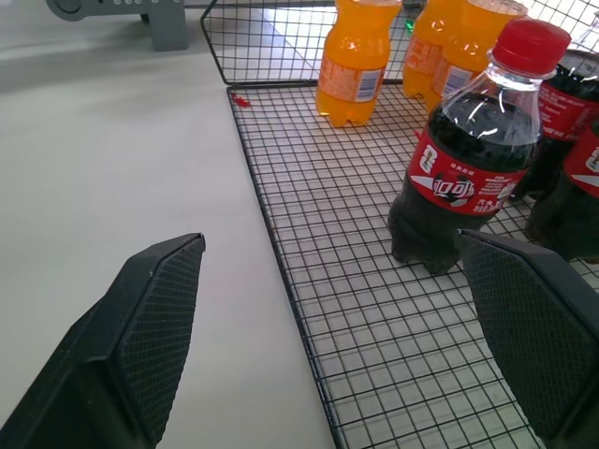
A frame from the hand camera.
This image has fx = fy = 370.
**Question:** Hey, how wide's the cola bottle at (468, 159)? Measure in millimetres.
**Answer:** ~59 mm

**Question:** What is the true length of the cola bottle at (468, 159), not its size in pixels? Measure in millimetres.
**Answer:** ~149 mm

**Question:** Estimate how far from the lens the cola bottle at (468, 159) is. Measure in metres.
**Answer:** ~0.192 m

